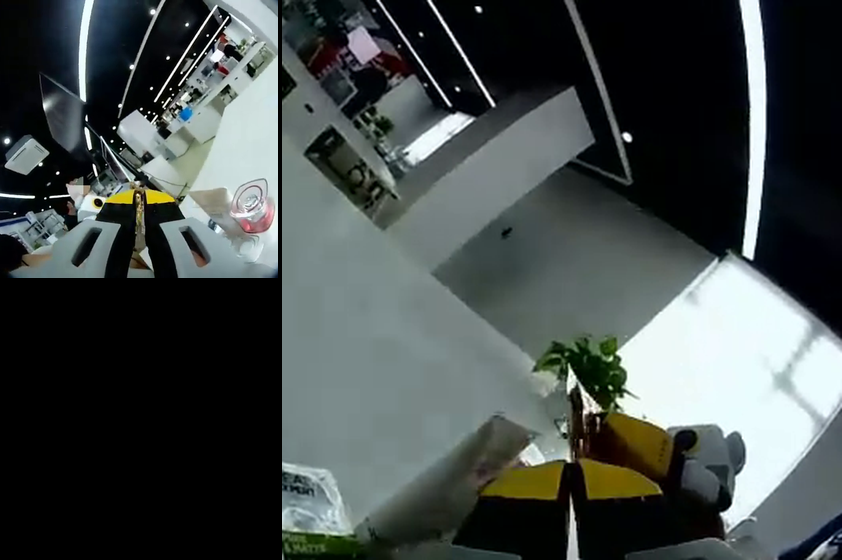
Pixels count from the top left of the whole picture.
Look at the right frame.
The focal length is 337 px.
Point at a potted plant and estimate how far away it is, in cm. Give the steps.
Pixel: (587, 369)
Opposite edges: (553, 342), (626, 384)
Apparent span = √((626 - 553)² + (384 - 342)²) = 84 px
Actual span ≈ 33.4 cm
Depth = focal length · actual span / apparent span = 337 · 33.4 / 84 = 134.0 cm
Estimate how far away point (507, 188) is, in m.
2.853
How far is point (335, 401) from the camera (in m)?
0.301
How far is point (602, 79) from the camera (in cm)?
229.8
